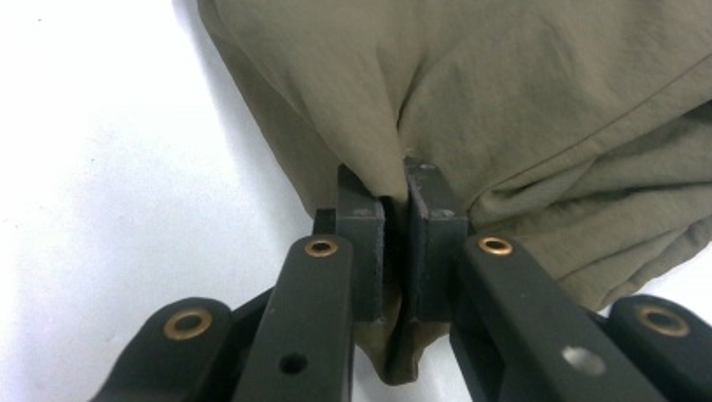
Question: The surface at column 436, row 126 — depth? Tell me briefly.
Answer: 0.096 metres from the camera.

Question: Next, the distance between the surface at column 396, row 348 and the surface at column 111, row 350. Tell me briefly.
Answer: 0.072 metres

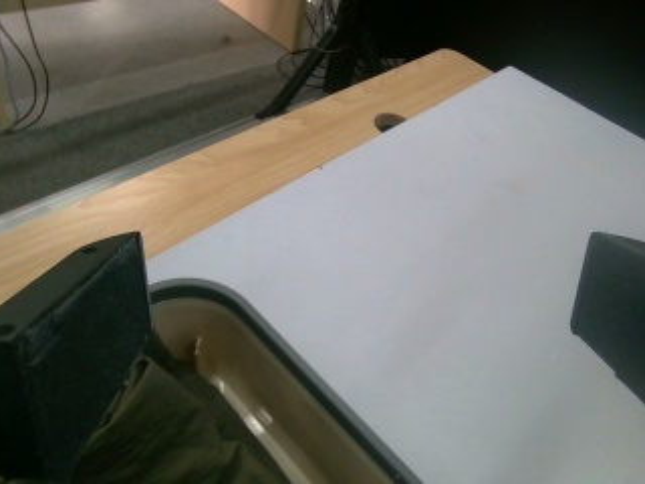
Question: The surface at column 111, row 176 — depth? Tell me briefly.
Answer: 1.287 metres from the camera.

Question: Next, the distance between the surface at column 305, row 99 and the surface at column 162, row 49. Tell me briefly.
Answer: 0.651 metres

